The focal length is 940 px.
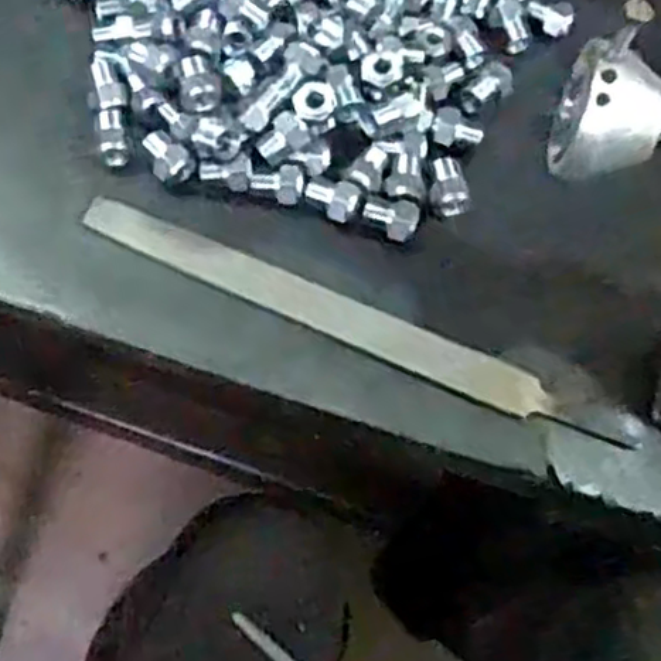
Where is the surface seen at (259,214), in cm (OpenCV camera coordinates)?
(-4.0, -6.5, 51.9)

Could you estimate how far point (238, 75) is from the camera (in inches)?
20.54

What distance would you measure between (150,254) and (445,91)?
0.20 metres

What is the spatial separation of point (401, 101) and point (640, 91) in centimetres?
19.0

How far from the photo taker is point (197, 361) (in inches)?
19.20

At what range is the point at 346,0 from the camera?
21.03 inches

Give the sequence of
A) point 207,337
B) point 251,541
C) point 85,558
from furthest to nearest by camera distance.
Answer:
point 85,558 → point 251,541 → point 207,337

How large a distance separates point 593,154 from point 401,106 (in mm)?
185

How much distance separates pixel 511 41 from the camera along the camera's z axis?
1.949 feet

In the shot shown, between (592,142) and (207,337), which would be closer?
(592,142)

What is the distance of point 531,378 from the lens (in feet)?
1.63

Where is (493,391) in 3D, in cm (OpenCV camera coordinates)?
(8.0, 2.9, 49.6)

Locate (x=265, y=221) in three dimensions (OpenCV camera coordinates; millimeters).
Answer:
(-37, -61, 520)

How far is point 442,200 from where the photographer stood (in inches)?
20.78

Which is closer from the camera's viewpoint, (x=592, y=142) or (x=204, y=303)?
(x=592, y=142)

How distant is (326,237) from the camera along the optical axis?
520mm

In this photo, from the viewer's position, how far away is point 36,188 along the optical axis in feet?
1.68

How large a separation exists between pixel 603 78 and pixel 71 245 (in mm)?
286

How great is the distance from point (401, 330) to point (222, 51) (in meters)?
0.19

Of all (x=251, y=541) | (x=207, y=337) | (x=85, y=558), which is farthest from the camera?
(x=85, y=558)

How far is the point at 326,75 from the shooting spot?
0.52 m

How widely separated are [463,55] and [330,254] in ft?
0.52

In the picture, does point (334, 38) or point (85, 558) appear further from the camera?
point (85, 558)
